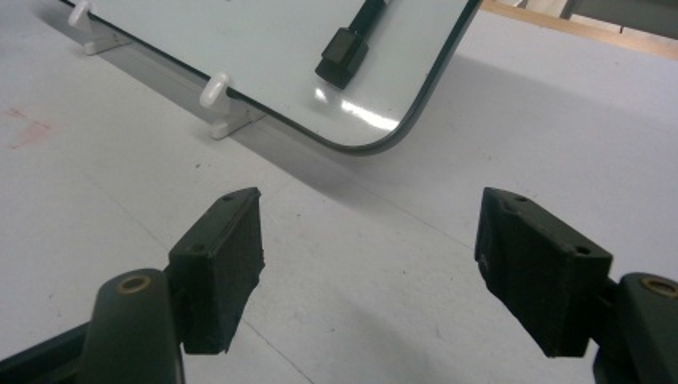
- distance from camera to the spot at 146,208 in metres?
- 0.184 metres.
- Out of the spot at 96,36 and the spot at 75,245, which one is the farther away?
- The spot at 96,36.
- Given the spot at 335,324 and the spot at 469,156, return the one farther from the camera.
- The spot at 469,156.
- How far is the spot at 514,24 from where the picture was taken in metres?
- 0.348 metres.
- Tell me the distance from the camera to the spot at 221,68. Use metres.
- 0.208 metres.
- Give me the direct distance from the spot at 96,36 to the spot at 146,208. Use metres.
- 0.196 metres.
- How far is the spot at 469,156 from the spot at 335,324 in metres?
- 0.133 metres.
